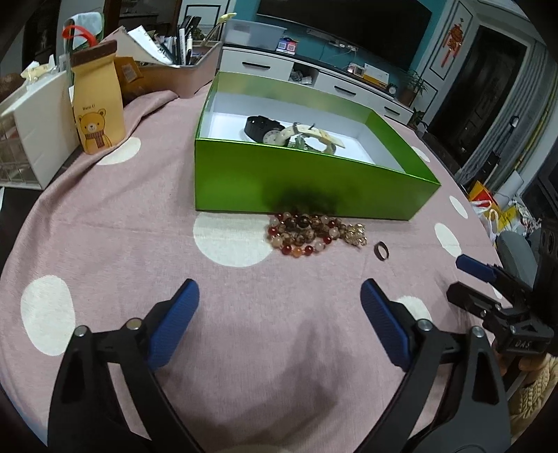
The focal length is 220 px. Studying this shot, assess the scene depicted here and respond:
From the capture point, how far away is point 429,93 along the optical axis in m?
1.835

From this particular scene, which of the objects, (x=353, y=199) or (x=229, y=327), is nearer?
(x=229, y=327)

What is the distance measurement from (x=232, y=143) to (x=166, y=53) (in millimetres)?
298

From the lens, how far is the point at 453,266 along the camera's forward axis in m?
0.237

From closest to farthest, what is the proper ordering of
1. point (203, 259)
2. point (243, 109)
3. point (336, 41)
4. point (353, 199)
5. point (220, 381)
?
point (220, 381), point (203, 259), point (353, 199), point (243, 109), point (336, 41)

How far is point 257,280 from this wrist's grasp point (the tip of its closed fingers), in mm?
34

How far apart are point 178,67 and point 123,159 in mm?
202

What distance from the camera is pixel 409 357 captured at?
0.052 meters

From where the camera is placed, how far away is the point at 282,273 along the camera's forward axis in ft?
0.551

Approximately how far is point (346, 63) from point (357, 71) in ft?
0.473

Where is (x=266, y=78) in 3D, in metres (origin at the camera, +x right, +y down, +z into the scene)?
(-0.018, -0.210, 0.266)

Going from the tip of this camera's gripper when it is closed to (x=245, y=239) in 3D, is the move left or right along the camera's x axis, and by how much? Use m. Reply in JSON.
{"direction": "left", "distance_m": 0.028}

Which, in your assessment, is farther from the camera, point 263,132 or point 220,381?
point 263,132

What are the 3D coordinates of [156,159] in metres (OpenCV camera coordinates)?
(-0.140, -0.071, 0.209)

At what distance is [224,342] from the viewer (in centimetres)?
12.3

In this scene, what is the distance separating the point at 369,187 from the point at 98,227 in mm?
257

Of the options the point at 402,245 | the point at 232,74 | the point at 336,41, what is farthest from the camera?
the point at 336,41

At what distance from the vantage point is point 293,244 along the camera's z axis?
0.185m

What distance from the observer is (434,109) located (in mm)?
2012

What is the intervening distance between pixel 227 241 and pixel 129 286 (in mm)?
89

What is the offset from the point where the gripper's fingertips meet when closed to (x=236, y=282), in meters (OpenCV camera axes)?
(-0.031, 0.011, 0.022)

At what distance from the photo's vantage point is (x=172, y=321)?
7.6 centimetres

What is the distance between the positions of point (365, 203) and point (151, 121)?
0.315m

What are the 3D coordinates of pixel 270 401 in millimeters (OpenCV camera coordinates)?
(-5, 119, 103)

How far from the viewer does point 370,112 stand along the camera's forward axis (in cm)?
33.3

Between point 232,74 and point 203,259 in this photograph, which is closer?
point 203,259

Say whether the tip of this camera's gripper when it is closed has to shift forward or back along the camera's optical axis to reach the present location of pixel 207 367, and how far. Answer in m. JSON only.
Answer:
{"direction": "back", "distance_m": 0.022}
